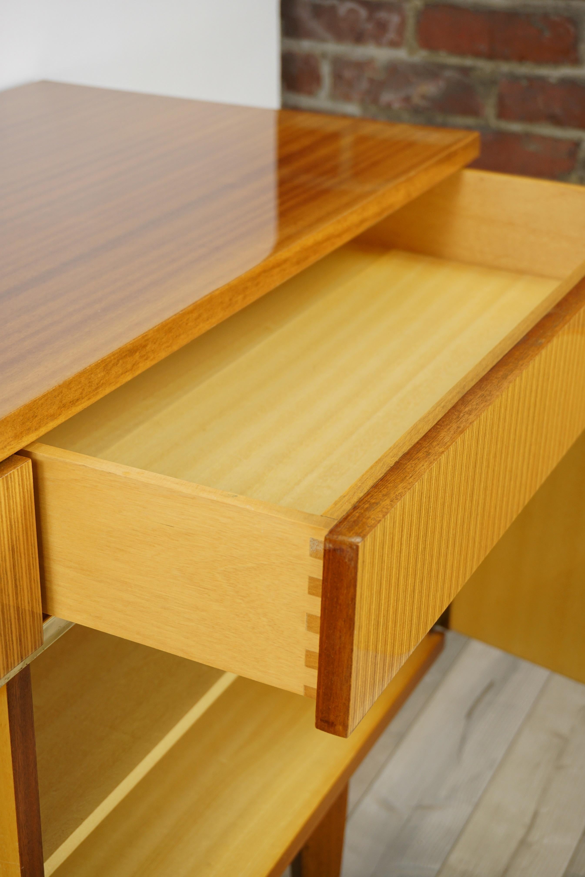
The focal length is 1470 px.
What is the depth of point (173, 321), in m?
1.053
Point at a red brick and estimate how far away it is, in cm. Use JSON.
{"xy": [500, 35], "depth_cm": 186.1}
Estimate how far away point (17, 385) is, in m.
0.972
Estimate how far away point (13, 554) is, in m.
0.987
